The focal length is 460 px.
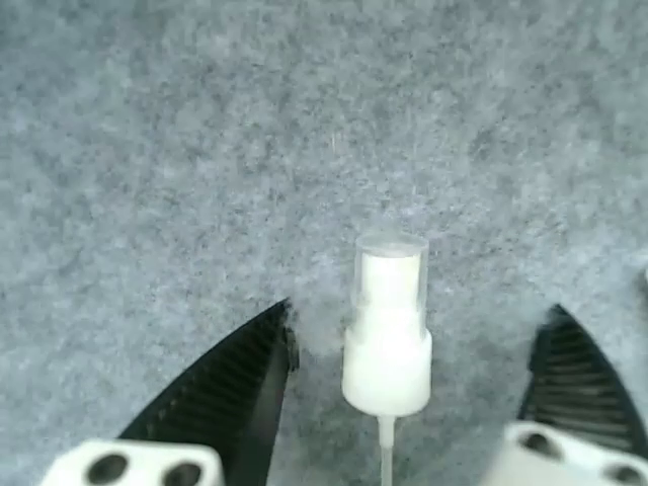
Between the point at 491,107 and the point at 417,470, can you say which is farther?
the point at 417,470

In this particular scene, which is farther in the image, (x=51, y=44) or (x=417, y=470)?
(x=417, y=470)

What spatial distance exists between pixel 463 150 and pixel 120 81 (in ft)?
0.310

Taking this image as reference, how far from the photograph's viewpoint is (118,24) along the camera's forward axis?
0.396ft

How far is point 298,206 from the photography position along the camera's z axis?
130 millimetres

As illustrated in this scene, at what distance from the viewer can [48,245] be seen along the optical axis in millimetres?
139

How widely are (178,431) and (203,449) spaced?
11mm

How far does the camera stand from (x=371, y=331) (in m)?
0.118

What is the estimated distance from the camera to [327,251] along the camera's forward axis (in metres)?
0.133

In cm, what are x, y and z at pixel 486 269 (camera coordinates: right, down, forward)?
(4.7, 0.8, 13.2)

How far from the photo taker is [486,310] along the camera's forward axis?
135 millimetres

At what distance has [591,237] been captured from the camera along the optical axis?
0.128 metres

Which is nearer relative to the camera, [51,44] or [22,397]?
[51,44]

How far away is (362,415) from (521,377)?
0.165 ft

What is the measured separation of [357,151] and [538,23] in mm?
54

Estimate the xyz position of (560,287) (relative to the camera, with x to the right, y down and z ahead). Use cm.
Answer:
(6.8, 1.3, 13.2)

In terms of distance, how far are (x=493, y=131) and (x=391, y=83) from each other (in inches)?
1.18

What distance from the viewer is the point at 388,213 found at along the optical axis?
0.424ft

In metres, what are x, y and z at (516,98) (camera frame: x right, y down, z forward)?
(0.050, -0.037, 0.120)

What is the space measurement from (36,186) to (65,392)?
0.225ft

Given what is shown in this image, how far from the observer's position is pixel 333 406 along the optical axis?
0.482 ft
